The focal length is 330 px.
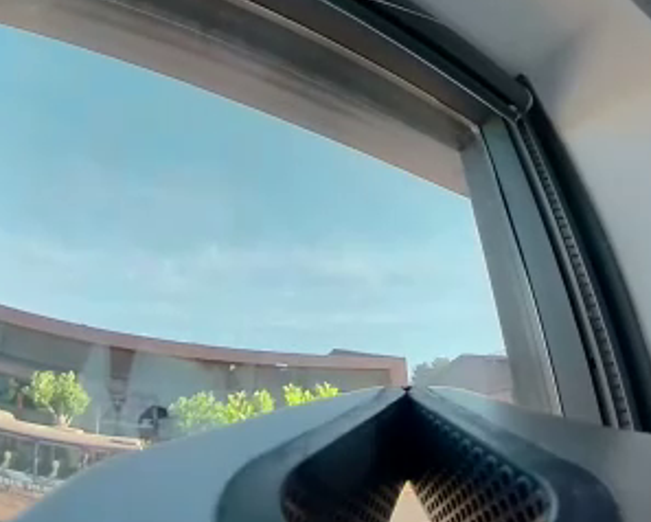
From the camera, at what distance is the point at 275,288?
1.287 ft

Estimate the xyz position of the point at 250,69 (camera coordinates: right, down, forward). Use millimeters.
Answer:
(-117, -273, 441)

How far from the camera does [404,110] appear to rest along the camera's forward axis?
527mm

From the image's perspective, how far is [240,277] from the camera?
15.06 inches

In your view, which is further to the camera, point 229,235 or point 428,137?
point 428,137

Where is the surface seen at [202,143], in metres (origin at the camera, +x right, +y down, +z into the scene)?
(-0.156, -0.142, 0.398)

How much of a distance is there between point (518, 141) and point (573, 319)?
312 millimetres

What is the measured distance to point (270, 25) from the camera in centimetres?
42.2

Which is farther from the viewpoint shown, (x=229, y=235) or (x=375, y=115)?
(x=375, y=115)

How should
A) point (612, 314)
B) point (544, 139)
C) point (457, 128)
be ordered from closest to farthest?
point (612, 314)
point (544, 139)
point (457, 128)

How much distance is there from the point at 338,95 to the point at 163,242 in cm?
33.6

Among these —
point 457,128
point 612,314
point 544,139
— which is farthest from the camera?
point 457,128

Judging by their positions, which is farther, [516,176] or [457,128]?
[457,128]

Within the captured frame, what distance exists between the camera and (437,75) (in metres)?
0.426

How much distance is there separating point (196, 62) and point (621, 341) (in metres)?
0.673

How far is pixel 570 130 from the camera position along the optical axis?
43.2 cm

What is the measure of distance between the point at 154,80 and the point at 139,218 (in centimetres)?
18.7

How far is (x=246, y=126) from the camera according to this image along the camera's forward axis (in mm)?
422

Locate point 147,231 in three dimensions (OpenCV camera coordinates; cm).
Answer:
(-19.7, -3.0, 35.9)

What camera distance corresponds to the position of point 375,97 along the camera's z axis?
20.10 inches

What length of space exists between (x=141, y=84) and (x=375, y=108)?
35.1 centimetres

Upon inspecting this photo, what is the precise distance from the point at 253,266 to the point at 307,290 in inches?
2.76

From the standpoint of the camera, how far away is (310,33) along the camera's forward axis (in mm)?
426
